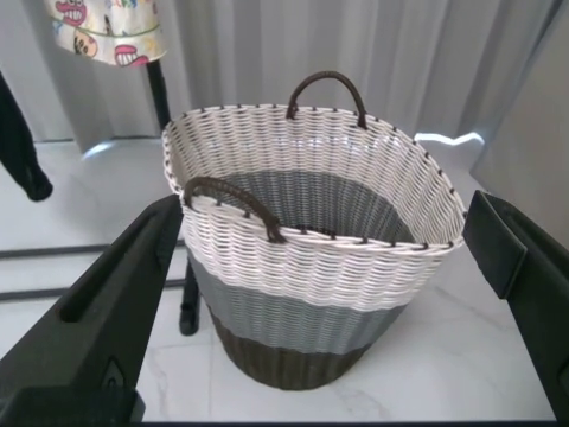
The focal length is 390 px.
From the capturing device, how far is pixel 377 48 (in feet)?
4.420

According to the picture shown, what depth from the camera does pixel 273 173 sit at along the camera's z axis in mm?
805

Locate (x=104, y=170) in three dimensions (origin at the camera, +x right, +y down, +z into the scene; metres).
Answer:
(-0.611, -0.147, 1.314)

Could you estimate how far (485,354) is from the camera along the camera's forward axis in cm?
82.7

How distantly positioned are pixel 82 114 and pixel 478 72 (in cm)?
149.8

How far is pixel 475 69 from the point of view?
4.722 feet

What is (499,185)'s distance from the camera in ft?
4.070

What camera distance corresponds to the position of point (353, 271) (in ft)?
1.641

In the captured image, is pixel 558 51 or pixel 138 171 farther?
pixel 138 171

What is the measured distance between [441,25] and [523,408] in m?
1.189

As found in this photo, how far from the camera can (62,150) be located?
1398mm

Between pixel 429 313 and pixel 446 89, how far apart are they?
0.980 metres

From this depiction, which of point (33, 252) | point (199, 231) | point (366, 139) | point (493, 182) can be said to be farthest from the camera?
point (493, 182)

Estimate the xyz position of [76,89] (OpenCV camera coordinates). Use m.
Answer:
(-0.725, -0.431, 1.343)

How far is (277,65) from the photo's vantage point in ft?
4.479

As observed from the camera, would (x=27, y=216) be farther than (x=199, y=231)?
Yes

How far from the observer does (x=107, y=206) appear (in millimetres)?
1175

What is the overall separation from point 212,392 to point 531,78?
48.33 inches

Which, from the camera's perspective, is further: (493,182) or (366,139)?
(493,182)

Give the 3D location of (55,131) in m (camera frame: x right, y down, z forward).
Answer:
(-0.862, -0.310, 1.451)

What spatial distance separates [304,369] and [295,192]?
0.355 meters

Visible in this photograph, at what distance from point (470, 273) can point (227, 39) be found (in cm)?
102.4

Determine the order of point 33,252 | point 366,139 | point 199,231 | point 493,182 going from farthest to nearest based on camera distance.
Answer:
point 493,182 → point 33,252 → point 366,139 → point 199,231
